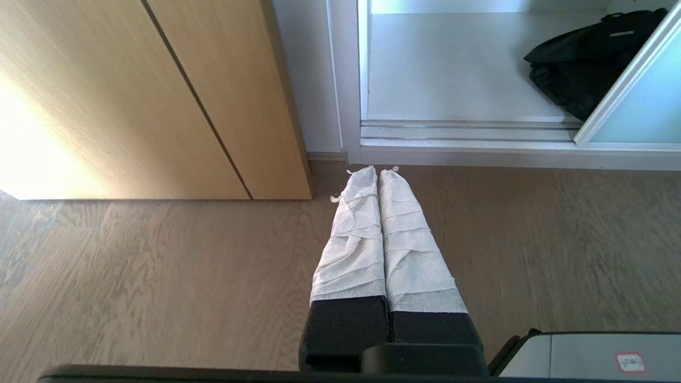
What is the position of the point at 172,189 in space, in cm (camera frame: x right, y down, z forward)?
(-42.1, -1.4, 85.4)

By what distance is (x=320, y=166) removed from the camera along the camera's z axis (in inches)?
36.01

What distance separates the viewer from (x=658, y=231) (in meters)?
0.792

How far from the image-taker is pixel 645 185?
2.805ft

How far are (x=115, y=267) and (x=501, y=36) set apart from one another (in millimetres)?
1260

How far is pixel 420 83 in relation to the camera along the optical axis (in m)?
0.986

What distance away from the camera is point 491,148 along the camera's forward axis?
86.2 cm

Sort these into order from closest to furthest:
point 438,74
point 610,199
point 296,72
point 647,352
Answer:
point 647,352 → point 296,72 → point 610,199 → point 438,74

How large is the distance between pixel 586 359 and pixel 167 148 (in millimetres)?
787

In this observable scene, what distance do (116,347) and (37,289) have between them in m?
0.271

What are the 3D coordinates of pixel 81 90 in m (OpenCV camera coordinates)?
(-0.440, -0.177, 0.578)

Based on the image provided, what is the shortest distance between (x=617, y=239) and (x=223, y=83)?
901 millimetres

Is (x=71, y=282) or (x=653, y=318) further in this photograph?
(x=71, y=282)

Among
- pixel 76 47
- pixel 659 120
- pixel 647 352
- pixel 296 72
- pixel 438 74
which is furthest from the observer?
pixel 438 74

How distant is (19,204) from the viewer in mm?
938

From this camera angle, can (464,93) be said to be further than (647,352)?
Yes

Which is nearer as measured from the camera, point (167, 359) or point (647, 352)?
point (647, 352)

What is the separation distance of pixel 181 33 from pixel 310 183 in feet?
1.420

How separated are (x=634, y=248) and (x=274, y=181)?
0.831 meters

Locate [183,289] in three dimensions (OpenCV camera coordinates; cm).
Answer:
(-36.1, 21.4, 78.4)

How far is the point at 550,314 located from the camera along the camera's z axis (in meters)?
0.709

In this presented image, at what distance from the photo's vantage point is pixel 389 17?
3.776ft

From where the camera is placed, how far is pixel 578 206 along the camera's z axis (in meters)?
0.838
